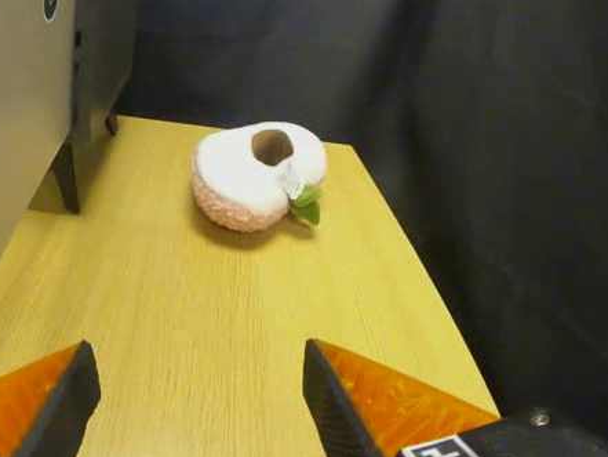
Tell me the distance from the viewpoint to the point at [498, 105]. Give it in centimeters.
The point at [498, 105] sits about 79.1 centimeters away.
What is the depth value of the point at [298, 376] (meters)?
Depth: 0.389 meters.
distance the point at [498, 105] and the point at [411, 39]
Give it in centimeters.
27.1 centimeters
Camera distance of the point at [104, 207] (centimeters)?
Close to 50.9 centimeters.
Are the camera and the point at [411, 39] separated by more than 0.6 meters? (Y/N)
Y.
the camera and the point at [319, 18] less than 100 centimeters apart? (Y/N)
Y.
